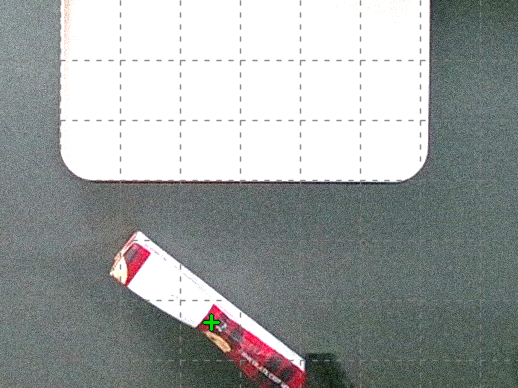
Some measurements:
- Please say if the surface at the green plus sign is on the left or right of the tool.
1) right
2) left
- 1)
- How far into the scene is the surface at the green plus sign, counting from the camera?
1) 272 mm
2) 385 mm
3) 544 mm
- 3)
